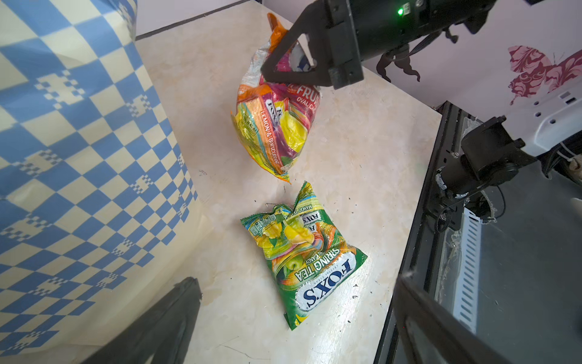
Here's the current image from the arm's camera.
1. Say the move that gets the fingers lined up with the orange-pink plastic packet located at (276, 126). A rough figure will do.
left by 2 cm, up by 3 cm
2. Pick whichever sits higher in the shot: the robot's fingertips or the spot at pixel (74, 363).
the robot's fingertips
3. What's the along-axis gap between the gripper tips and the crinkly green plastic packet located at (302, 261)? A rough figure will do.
about 13 cm
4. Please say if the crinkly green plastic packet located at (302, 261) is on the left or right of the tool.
right
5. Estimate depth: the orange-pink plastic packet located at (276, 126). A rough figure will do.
about 21 cm
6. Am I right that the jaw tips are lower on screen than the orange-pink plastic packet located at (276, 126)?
yes
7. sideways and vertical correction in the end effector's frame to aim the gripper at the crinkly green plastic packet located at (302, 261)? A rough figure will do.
right by 1 cm, down by 13 cm
